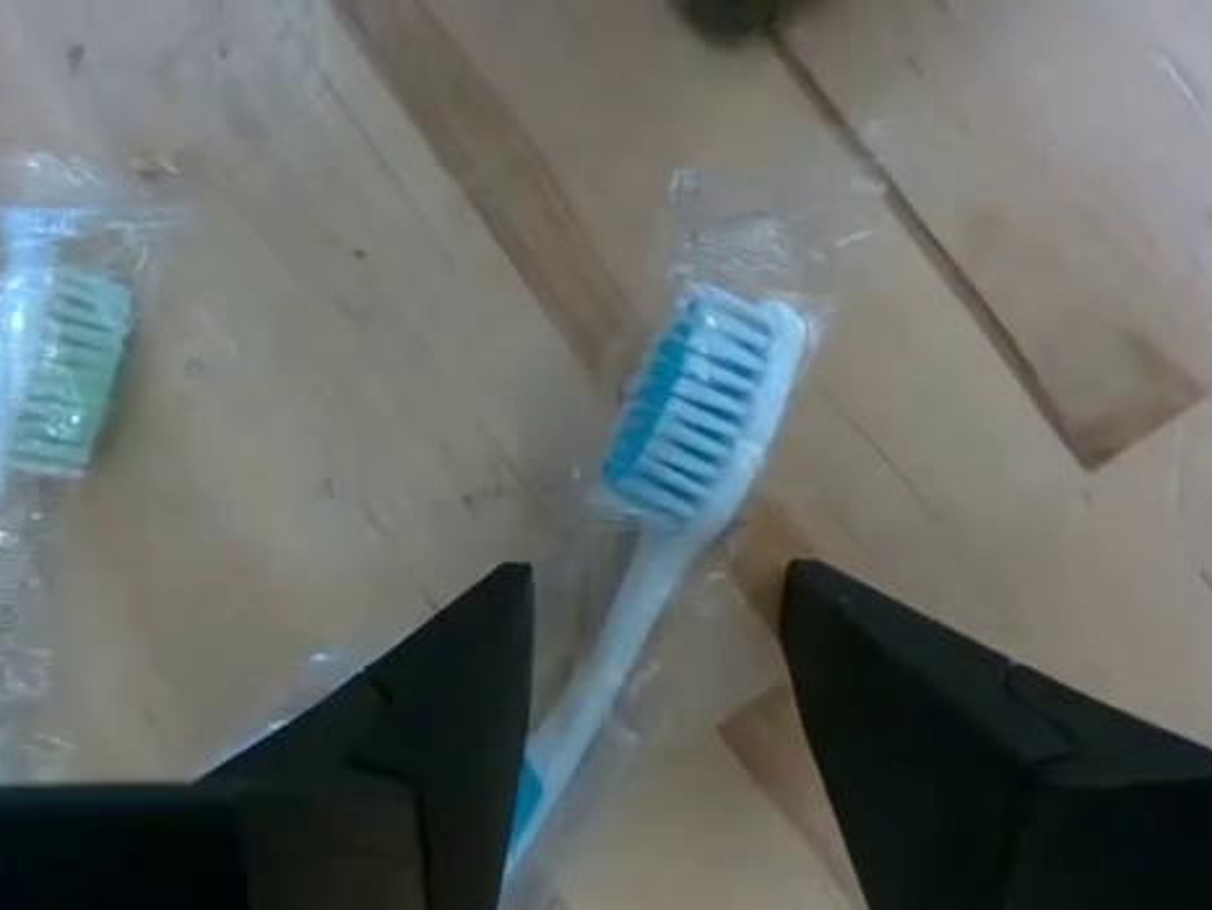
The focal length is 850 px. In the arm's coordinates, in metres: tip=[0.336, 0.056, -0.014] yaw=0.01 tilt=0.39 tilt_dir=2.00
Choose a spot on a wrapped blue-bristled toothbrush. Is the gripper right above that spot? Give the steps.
Wrapped blue-bristled toothbrush: at (664, 495)
Going straight down, the gripper lands at: (680, 600)
Offset right in the picture ≈ -0.002 m
Offset up in the picture ≈ 0.014 m
Picture right, in the arm's axes = (cos(yaw), sin(yaw)) = (cos(0.01), sin(0.01)) = (1.000, 0.010)
Picture up, in the arm's axes = (-sin(yaw), cos(yaw)) = (-0.010, 1.000)
Move = offset right * picture right + offset up * picture up = -0.002 * (1.000, 0.010) + 0.014 * (-0.010, 1.000) = (-0.002, 0.014) m
New position = tip + move = (0.336, 0.056) + (-0.002, 0.014) = (0.334, 0.070) m
Length of the move = sqrt((-0.002)^2 + 0.014^2) = 0.014 m
Lined up (within 0.02 m)? 0.014 < 0.02, so yes
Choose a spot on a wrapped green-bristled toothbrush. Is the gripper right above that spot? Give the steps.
Wrapped green-bristled toothbrush: at (16, 508)
Going straight down, the gripper lands at: (680, 600)
Offset right in the picture ≈ -0.097 m
Offset up in the picture ≈ 0.012 m
Picture right, in the arm's axes = (cos(yaw), sin(yaw)) = (cos(0.01), sin(0.01)) = (1.000, 0.010)
Picture up, in the arm's axes = (-sin(yaw), cos(yaw)) = (-0.010, 1.000)
Move = offset right * picture right + offset up * picture up = -0.097 * (1.000, 0.010) + 0.012 * (-0.010, 1.000) = (-0.097, 0.011) m
New position = tip + move = (0.336, 0.056) + (-0.097, 0.011) = (0.239, 0.067) m
Length of the move = sqrt((-0.097)^2 + 0.011^2) = 0.098 m
Lined up (within 0.02 m)? 0.098 >= 0.02, so no
